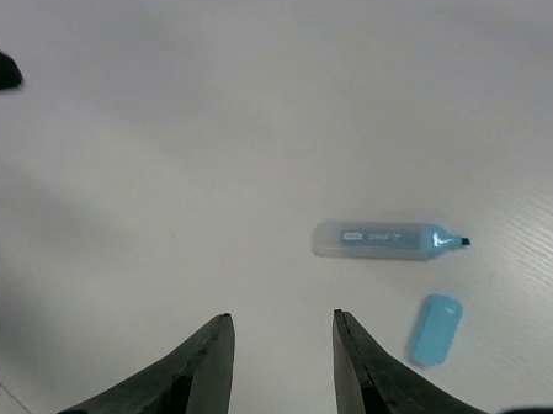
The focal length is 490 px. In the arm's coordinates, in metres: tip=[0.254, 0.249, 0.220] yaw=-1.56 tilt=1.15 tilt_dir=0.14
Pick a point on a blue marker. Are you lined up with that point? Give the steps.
Blue marker: pixel (336, 239)
Where the gripper would land if lowered straight down: (374, 359)
Offset right in the picture ≈ -0.021 m
Offset up in the picture ≈ 0.084 m
Picture right, in the arm's axes = (cos(yaw), sin(yaw)) = (cos(-1.56), sin(-1.56)) = (0.011, -1.000)
Picture up, in the arm's axes = (-sin(yaw), cos(yaw)) = (1.000, 0.011)
Move = offset right · picture right + offset up · picture up = -0.021 · (0.011, -1.000) + 0.084 · (1.000, 0.011) = (0.084, 0.022) m
Goal = tip + move = (0.254, 0.249) + (0.084, 0.022) = (0.338, 0.271) m
Length of the move = √(0.084² + 0.022²) = 0.087 m
Lined up (within 0.02 m)? 0.087 ≥ 0.02, so no
